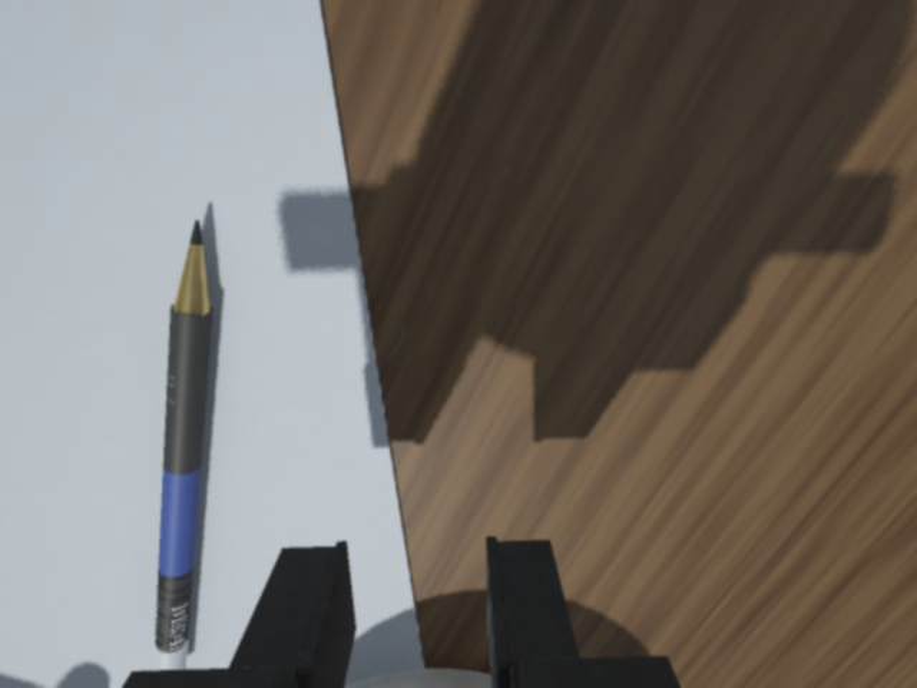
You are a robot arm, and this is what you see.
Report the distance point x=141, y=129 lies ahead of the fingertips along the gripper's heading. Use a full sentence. In the gripper's forward direction, the gap from the tips to point x=141, y=129 measures 2.8 cm.
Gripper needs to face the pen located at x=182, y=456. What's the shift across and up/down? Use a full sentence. The gripper is lined up with the pen located at x=182, y=456 once it moves 5.7 cm left and 1.5 cm up.
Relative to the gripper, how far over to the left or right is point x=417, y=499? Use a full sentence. The sideways correction needed to align the end effector with point x=417, y=499 is 0.3 cm left.
